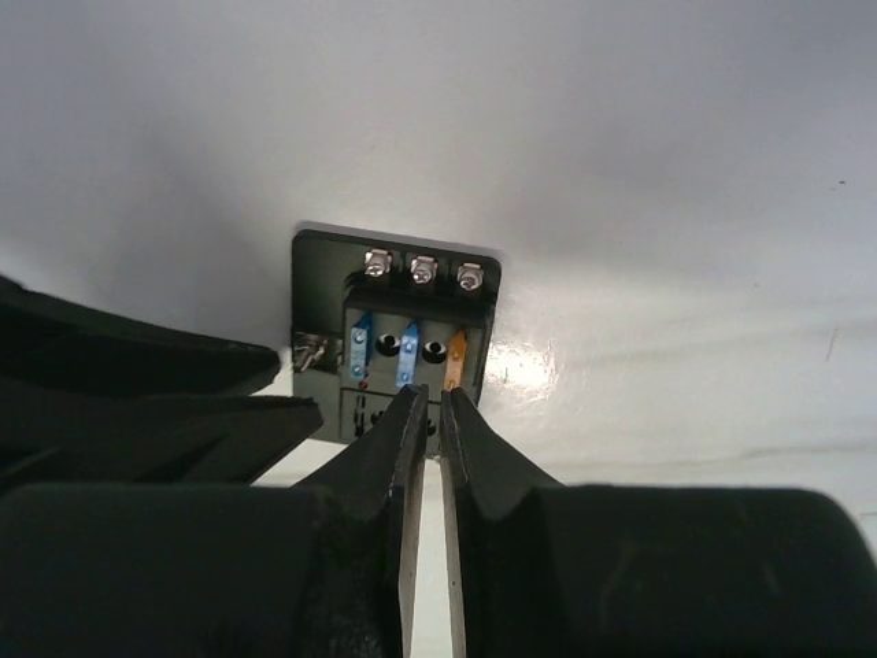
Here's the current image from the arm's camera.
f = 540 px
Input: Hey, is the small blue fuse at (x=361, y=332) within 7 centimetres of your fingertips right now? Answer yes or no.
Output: Yes
